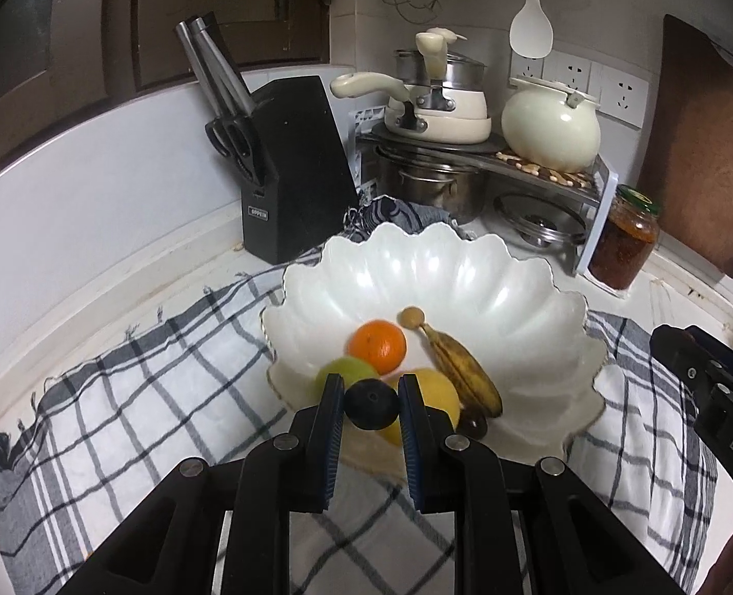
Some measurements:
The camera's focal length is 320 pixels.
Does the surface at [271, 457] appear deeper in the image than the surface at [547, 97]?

no

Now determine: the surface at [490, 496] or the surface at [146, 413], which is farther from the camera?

the surface at [146, 413]

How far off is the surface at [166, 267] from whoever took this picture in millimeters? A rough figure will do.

approx. 361 millimetres

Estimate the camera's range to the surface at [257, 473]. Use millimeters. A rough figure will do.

approx. 61 millimetres

